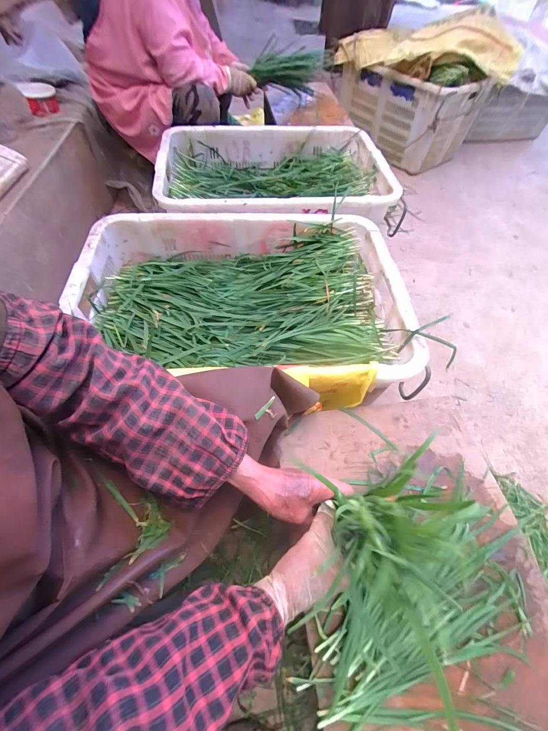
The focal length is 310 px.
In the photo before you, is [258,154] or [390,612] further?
[258,154]

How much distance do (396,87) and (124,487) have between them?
1.863 meters

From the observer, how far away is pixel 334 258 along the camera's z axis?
2.542ft

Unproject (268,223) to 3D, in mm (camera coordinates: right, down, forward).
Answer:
(-13, -354, 772)

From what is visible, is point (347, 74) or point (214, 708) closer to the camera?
point (214, 708)

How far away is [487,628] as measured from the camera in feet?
1.377

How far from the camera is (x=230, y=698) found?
10.61 inches

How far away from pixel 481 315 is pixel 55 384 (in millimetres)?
1271

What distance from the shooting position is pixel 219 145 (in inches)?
39.40

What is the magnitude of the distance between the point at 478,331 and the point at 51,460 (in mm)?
1220

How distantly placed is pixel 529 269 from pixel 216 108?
1.329m

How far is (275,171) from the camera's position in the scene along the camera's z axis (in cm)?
108.9

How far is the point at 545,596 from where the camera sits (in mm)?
443

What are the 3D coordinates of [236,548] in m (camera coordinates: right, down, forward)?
(-0.085, 0.408, 0.692)

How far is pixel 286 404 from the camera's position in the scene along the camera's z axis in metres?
0.506

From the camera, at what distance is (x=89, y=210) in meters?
1.115

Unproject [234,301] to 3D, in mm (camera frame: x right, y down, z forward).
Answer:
(-93, -150, 725)

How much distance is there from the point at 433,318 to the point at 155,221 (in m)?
0.949

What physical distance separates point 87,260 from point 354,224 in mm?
625

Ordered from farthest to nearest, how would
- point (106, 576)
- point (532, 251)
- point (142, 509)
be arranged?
1. point (532, 251)
2. point (142, 509)
3. point (106, 576)

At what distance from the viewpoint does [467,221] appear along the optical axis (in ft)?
4.645

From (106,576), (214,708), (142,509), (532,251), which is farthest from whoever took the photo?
(532,251)
